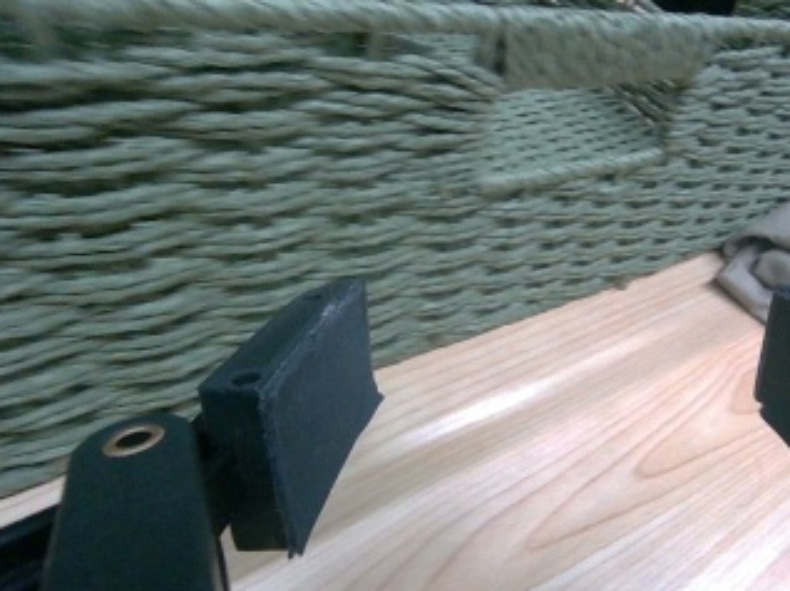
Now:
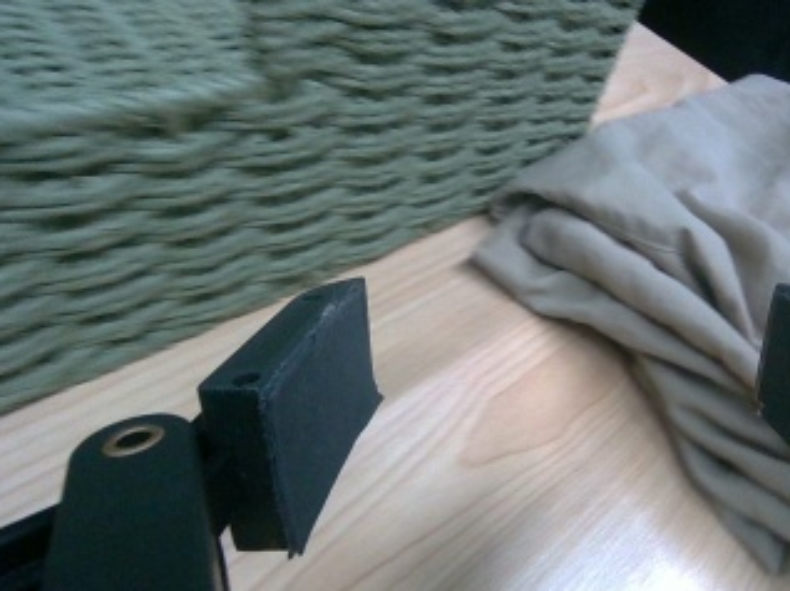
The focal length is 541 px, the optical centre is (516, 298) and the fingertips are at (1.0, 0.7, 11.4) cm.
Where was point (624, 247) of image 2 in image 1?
out of view
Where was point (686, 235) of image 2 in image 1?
out of view
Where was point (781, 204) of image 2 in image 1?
out of view
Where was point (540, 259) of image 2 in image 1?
[766, 285]
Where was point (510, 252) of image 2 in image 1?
[745, 277]
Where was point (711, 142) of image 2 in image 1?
out of view
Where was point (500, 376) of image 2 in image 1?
[746, 361]
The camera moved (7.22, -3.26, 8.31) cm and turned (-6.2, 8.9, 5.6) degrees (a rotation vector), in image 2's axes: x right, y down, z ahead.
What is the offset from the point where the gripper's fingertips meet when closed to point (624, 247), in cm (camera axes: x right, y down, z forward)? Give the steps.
Match in image 1: out of view, so can't triangulate
Depth ≈ 19.5 cm
Right of the camera = (x - centre x) * depth / focal length = (624 - 516) * 19.5 / 541 = 3.9 cm
Down from the camera = (y - centre y) * depth / focal length = (247 - 298) * 19.5 / 541 = -1.8 cm
Offset = (right, down, depth) - fingertips = (3.9, -1.8, 19.5) - (1.0, 0.7, 11.4) = (2.9, -2.5, 8.1) cm
Is that point where the fingertips would close? no
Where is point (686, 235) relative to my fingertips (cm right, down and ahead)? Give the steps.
Match in image 1: out of view, so can't triangulate
Depth ≈ 19.5 cm
Right of the camera = (x - centre x) * depth / focal length = (686 - 516) * 19.5 / 541 = 6.1 cm
Down from the camera = (y - centre y) * depth / focal length = (235 - 298) * 19.5 / 541 = -2.3 cm
Offset = (right, down, depth) - fingertips = (6.1, -2.3, 19.5) - (1.0, 0.7, 11.4) = (5.1, -3.0, 8.1) cm
Is that point where the fingertips would close? no
